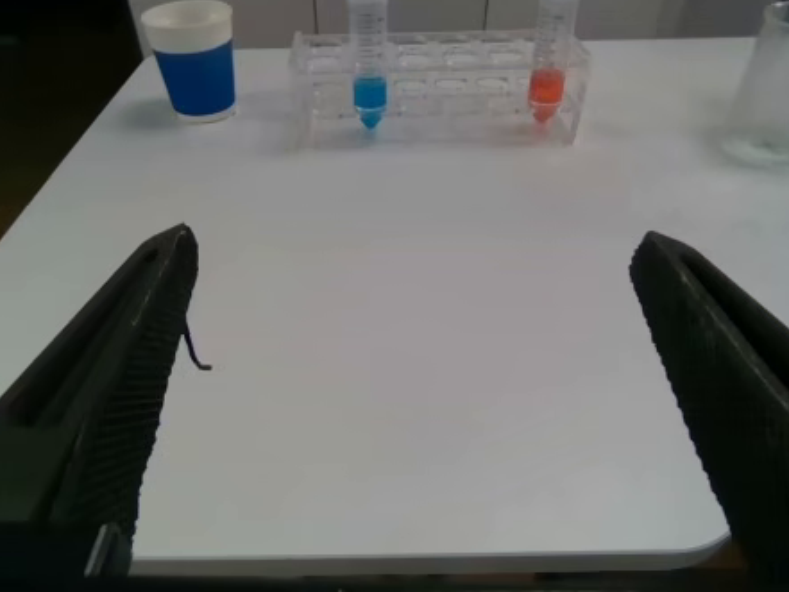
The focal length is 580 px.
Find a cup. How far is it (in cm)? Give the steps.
Pixel: (204, 76)
Opposite edges: (185, 0), (189, 120)
Size in pixels = sqrt((189 - 185)^2 + (120 - 0)^2) = 120 px
Actual size ≈ 10.7 cm
Distance = focal length * actual size / size in pixels = 580 * 10.7 / 120 = 51.7 cm
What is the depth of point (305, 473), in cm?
26.9
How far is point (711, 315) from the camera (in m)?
0.090
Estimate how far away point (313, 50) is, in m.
0.498
